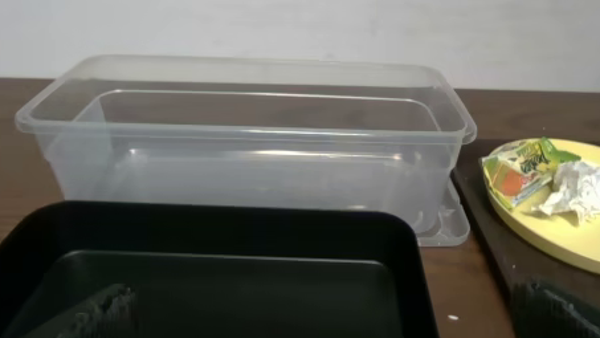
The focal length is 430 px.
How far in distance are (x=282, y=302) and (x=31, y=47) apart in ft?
1.759

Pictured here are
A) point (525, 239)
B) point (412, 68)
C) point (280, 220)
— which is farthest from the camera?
point (412, 68)

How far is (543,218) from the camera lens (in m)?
0.364

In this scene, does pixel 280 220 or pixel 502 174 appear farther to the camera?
pixel 502 174

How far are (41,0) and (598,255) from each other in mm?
682

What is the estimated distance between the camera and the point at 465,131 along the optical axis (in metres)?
0.290

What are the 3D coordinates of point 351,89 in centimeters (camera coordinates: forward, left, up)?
(39.2, -4.8, 7.3)

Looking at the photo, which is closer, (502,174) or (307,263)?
(307,263)

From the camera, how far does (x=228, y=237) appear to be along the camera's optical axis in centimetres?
32.5

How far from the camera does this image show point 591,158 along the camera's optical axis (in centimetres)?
42.2

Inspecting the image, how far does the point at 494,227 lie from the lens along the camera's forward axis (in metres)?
0.358

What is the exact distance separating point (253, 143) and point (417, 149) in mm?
113

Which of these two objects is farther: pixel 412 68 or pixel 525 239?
pixel 412 68

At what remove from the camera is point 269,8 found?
0.558 metres

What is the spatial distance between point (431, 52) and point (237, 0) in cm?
27.0

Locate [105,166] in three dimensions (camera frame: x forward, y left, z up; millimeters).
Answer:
(312, 138, 2)

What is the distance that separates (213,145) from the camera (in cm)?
29.6

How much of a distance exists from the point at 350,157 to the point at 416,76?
0.125m

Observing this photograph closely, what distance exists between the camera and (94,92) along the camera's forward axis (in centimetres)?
39.6

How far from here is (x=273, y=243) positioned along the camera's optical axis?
1.068 feet

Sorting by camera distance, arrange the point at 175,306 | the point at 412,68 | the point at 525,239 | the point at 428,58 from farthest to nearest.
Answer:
1. the point at 428,58
2. the point at 412,68
3. the point at 525,239
4. the point at 175,306

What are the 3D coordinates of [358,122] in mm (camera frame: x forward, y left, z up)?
(419, -57, 46)

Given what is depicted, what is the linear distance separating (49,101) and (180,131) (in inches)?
4.81
